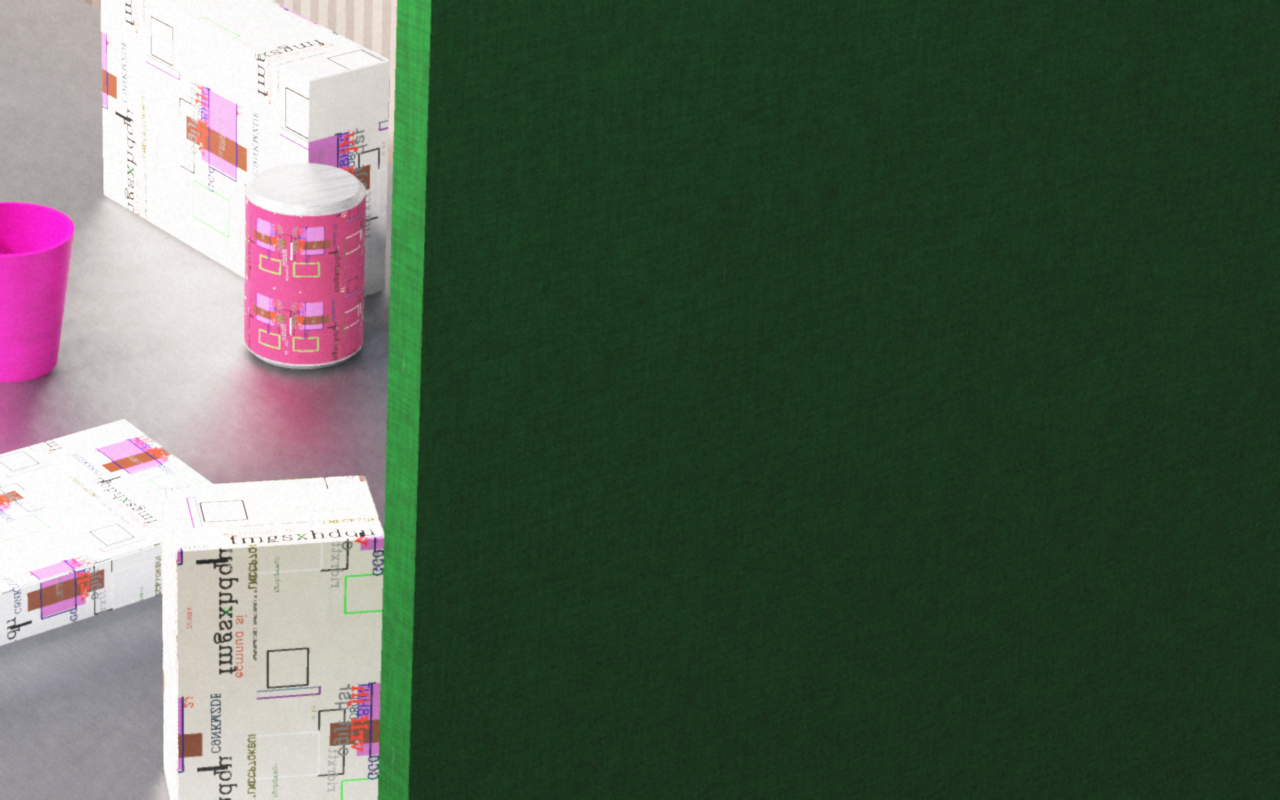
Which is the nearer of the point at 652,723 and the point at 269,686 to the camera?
the point at 652,723

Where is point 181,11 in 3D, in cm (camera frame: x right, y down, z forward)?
(-29.5, -25.0, 227.2)

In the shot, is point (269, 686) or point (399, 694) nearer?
point (399, 694)

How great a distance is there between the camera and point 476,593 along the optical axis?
1411mm

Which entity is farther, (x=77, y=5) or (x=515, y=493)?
(x=77, y=5)

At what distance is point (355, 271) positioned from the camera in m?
2.17

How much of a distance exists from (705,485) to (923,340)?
0.427 feet

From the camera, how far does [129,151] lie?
2.36 metres

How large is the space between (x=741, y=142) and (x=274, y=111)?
0.85m

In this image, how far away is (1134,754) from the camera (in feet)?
5.86

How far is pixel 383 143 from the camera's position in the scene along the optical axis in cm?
223.9

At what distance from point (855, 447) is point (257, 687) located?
0.34 meters

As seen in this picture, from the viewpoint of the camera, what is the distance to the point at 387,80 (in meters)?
2.22

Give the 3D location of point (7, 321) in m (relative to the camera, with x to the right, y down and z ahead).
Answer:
(-0.380, -0.047, 2.119)

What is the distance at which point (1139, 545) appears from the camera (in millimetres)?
1717

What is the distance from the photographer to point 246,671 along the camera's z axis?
5.526 feet

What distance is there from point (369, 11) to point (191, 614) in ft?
3.84
